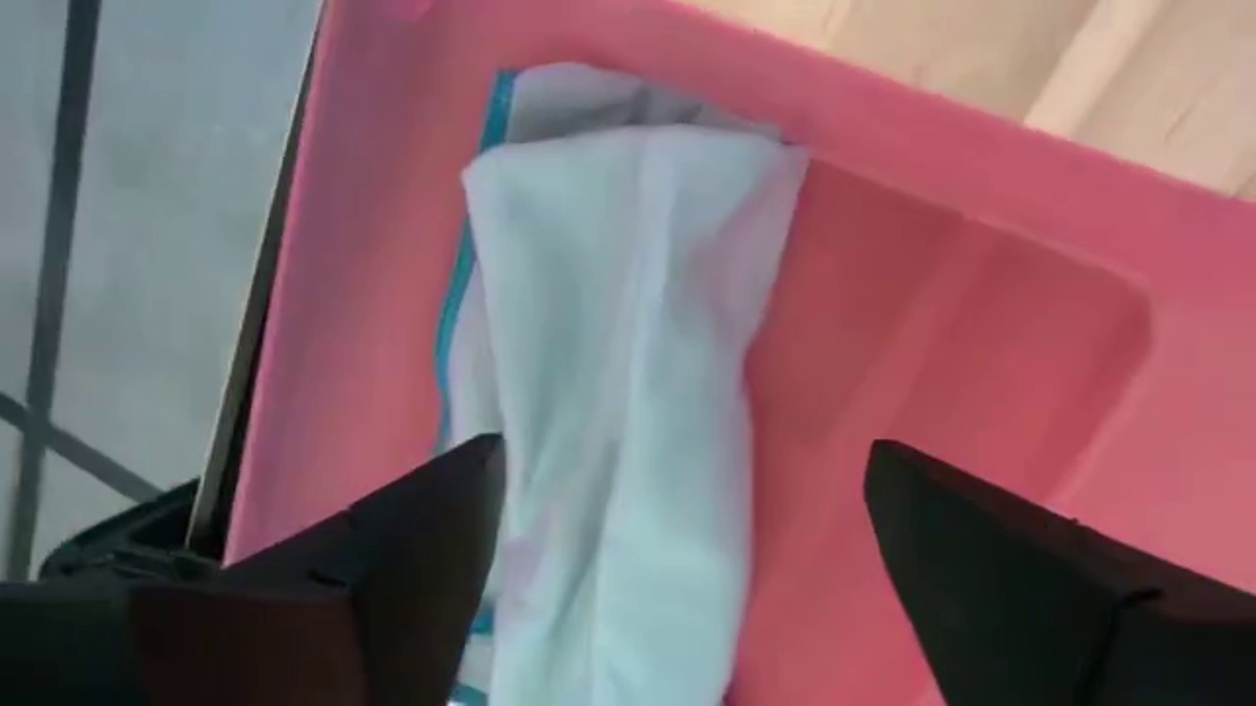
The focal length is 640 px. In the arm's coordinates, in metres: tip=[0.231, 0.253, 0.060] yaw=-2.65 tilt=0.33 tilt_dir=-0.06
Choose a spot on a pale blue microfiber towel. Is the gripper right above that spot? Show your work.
Pale blue microfiber towel: at (628, 373)
Spot straight below the gripper: (729, 404)
Gap right in the image: about -0.023 m
Gap up in the image: about 0.009 m
Image right, in the arm's axes = (cos(yaw), sin(yaw)) = (cos(-2.65), sin(-2.65)) = (-0.882, -0.472)
Image up, in the arm's axes = (-sin(yaw), cos(yaw)) = (0.472, -0.882)
Move = gap right * image right + gap up * image up = -0.023 * (-0.882, -0.472) + 0.009 * (0.472, -0.882) = (0.025, 0.003) m
Target = tip + move = (0.231, 0.253) + (0.025, 0.003) = (0.256, 0.256) m
Length of the move = sqrt(0.025^2 + 0.003^2) = 0.025 m
Lined up (within 0.02 m)? 0.025 >= 0.02, so no
